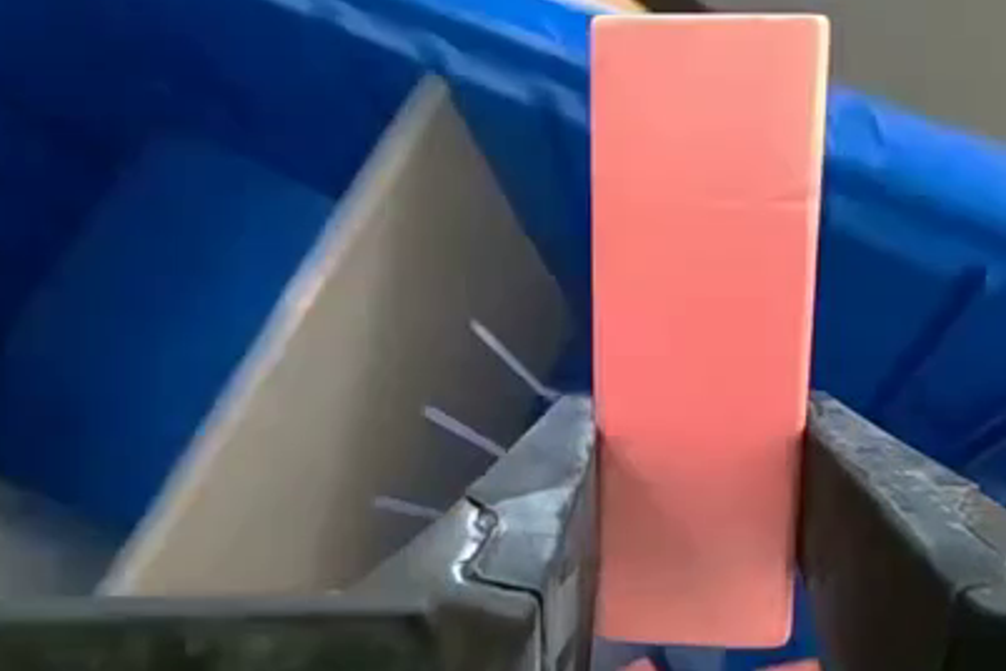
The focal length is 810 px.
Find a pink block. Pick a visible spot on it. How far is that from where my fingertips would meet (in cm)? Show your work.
Where the fingertips would meet: pixel (698, 424), depth ≈ 10.9 cm
Pink block: pixel (709, 311), depth ≈ 9.5 cm
Ahead = object depth - fingertip depth = 9.5 - 10.9 = -1.4 cm
Right of the fingertips ≈ 0.0 cm
Down from the fingertips ≈ -1.6 cm
Straight-line distance = sqrt(ahead^2 + right^2 + down^2) = sqrt((-1.4)^2 + 0.0^2 + (-1.6)^2) = 2.1 cm
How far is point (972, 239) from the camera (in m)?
0.167
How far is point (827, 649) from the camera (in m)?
0.084
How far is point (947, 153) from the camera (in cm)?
16.6
